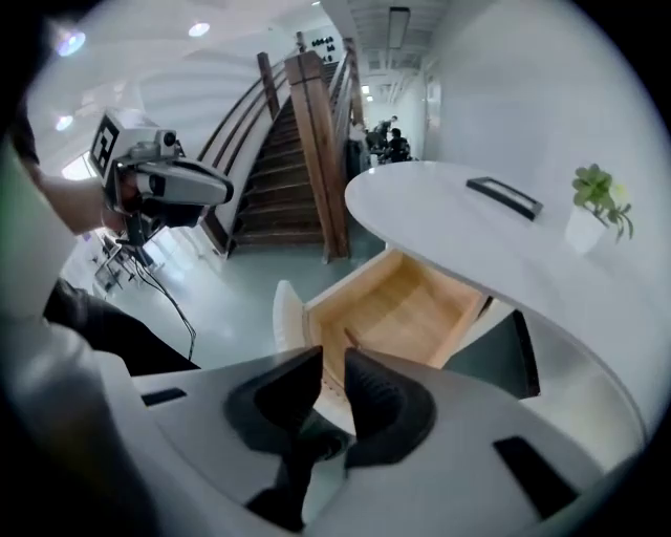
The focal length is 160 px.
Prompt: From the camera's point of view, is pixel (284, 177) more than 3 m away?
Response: nope

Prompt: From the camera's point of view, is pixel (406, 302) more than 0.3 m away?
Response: yep

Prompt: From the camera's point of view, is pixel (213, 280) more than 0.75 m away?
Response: yep

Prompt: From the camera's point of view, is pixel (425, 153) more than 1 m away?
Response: yep

